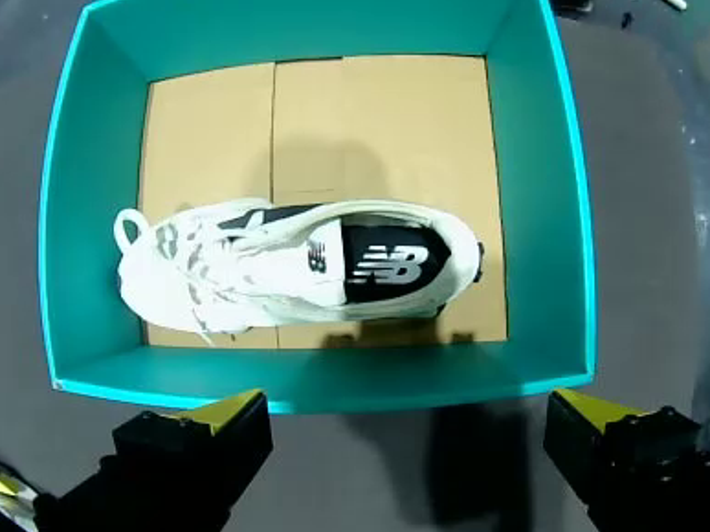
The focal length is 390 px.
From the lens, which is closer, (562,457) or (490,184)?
(562,457)

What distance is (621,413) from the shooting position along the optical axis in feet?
0.255

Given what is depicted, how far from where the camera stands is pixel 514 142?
11.65 inches

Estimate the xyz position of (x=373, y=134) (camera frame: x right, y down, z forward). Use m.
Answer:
(0.015, -0.121, 0.344)

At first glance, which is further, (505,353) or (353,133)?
(353,133)

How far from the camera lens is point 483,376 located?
227 mm

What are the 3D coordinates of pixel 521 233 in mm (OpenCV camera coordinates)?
(136, -26, 297)

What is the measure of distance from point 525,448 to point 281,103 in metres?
0.419

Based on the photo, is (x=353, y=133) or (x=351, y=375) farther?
(x=353, y=133)

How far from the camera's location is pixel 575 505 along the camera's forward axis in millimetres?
333

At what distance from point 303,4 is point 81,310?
29.9cm

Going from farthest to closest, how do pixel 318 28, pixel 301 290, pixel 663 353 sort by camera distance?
pixel 663 353
pixel 318 28
pixel 301 290

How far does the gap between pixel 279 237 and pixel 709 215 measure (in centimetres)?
173.7

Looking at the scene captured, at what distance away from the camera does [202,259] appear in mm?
266

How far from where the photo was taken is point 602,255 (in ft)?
1.132

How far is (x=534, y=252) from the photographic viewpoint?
27.3 cm

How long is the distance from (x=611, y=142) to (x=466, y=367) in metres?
0.308

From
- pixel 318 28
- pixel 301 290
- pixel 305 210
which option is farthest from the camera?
pixel 318 28

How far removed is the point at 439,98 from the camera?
34.3 cm

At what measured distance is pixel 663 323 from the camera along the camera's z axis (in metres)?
0.340

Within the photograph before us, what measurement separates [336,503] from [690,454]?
0.360 meters

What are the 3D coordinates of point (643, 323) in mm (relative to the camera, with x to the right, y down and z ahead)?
(314, 67, 340)

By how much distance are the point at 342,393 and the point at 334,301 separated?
0.056m
